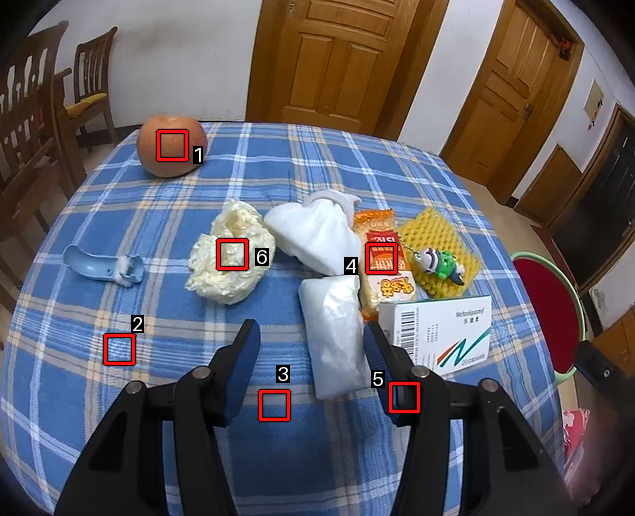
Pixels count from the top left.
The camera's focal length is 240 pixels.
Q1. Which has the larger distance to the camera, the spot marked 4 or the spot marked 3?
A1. spot marked 4

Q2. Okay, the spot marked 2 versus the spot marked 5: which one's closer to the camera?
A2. spot marked 5

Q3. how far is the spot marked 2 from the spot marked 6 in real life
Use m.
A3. 0.099

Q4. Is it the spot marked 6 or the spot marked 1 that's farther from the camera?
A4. spot marked 1

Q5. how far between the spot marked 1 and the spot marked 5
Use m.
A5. 0.246

